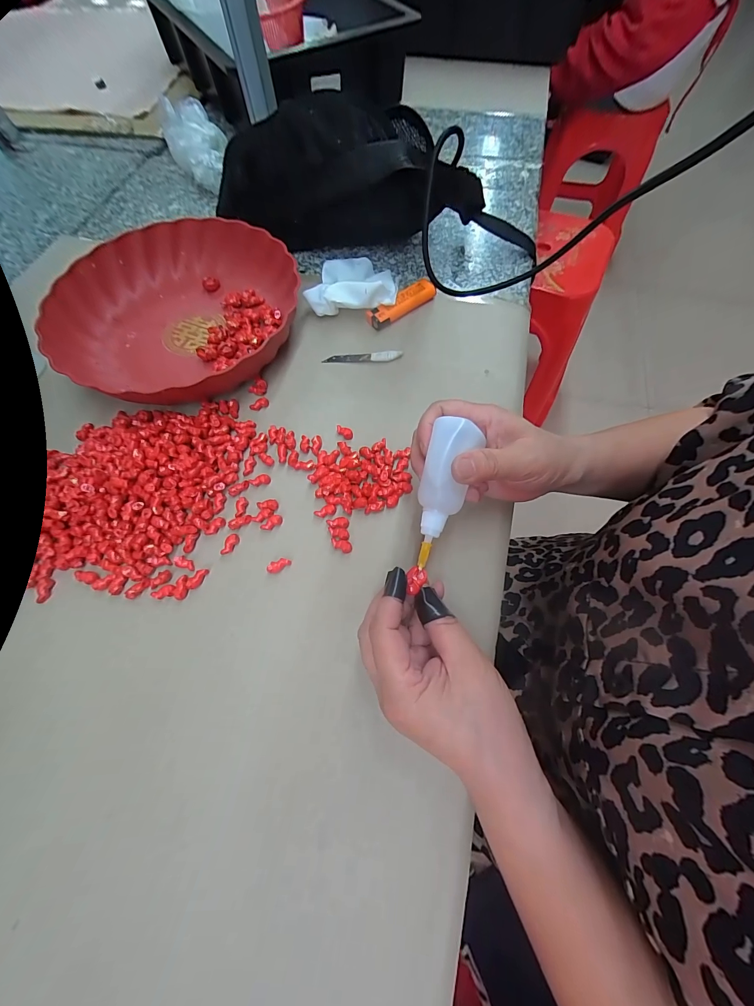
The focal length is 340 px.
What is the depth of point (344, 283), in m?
0.364
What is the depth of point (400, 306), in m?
0.369
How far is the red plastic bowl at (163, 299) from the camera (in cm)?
36.5
